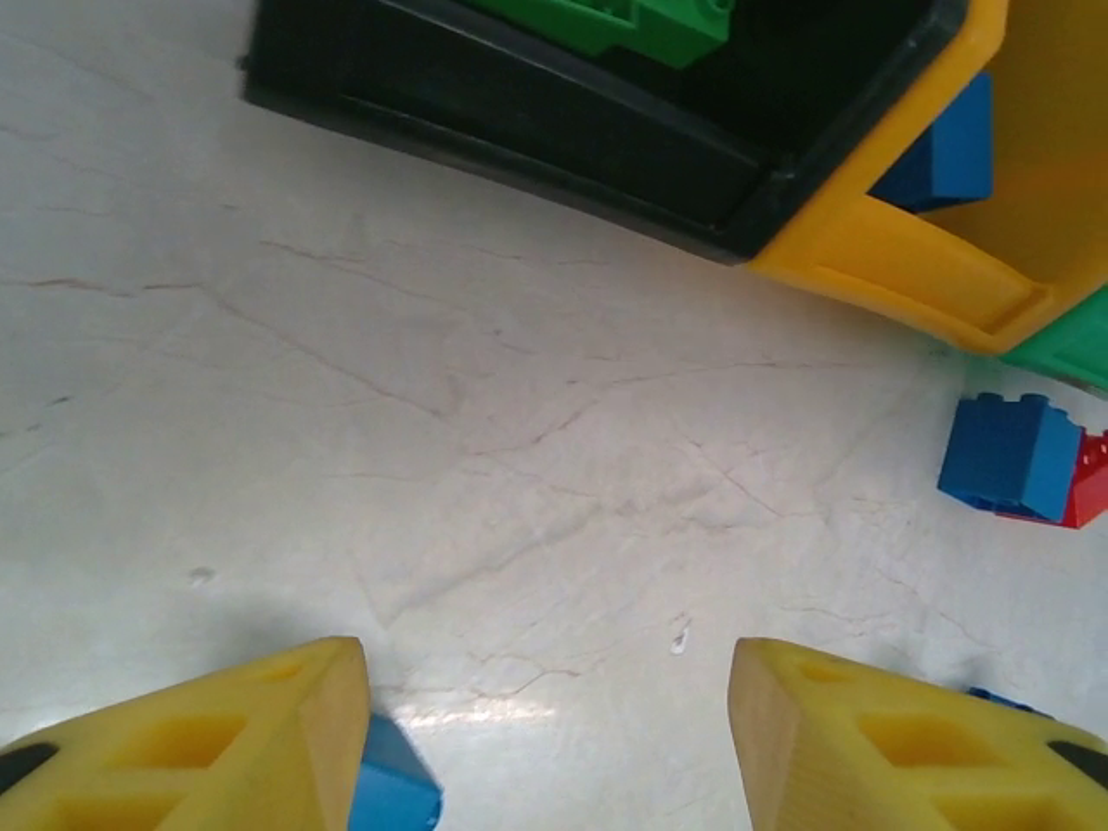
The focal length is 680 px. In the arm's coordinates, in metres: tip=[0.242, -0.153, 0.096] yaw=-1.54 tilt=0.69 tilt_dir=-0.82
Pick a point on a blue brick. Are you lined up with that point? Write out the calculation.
Blue brick: at (392, 783)
Where the gripper would land if lowered vertically: (372, 562)
Gap right in the picture ≈ -0.006 m, after correcting for the viewing angle (in raw pixels, the point is right of the landing spot)
Gap up in the picture ≈ -0.037 m
Picture right, in the arm's axes = (cos(yaw), sin(yaw)) = (cos(-1.54), sin(-1.54)) = (0.031, -1.000)
Picture up, in the arm's axes = (-sin(yaw), cos(yaw)) = (1.000, 0.031)
Move = gap right · picture right + gap up · picture up = -0.006 · (0.031, -1.000) + (-0.037) · (1.000, 0.031) = (-0.037, 0.005) m
New position = tip + move = (0.242, -0.153) + (-0.037, 0.005) = (0.205, -0.148) m
Length of the move = √((-0.037)² + 0.005²) = 0.037 m
Lined up (within 0.02 m)? 0.037 ≥ 0.02, so no
